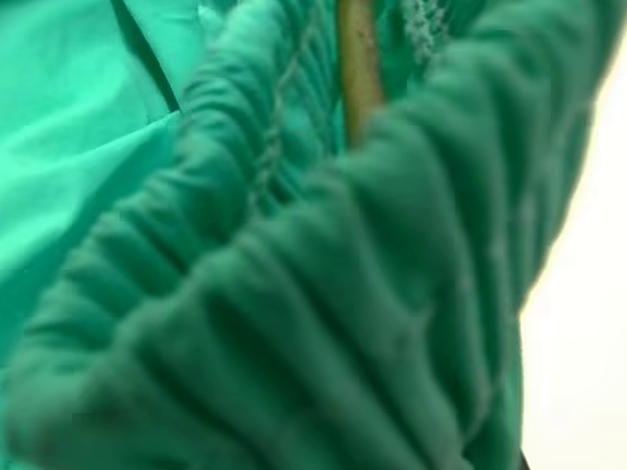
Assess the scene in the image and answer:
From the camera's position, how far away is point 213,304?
0.066 meters

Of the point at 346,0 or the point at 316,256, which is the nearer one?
the point at 316,256

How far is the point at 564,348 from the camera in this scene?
210 millimetres

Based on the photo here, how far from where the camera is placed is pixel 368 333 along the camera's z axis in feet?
0.230

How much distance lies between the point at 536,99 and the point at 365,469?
0.054 m

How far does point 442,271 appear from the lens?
77mm

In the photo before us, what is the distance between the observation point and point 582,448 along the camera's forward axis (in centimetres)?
20.7

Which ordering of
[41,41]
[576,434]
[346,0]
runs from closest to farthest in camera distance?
[346,0], [41,41], [576,434]

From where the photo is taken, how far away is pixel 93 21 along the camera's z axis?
0.155 meters

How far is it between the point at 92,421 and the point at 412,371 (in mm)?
37

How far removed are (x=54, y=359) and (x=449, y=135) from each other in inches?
2.34

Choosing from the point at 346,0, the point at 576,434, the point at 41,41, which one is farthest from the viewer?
the point at 576,434

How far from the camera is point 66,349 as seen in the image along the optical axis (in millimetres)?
79

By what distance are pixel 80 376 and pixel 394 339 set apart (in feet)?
0.121

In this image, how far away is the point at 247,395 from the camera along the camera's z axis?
0.065m

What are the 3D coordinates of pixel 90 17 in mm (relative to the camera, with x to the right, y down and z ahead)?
(-62, -60, 155)

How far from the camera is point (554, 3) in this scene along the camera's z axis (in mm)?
85

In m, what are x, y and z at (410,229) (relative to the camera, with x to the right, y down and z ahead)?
(0.012, -0.001, 0.074)

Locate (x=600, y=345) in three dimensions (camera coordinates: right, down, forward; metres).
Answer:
(0.100, 0.038, 0.218)

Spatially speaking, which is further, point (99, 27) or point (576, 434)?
point (576, 434)

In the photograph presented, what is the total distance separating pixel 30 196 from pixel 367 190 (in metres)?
0.093

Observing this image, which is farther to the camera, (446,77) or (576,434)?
(576,434)
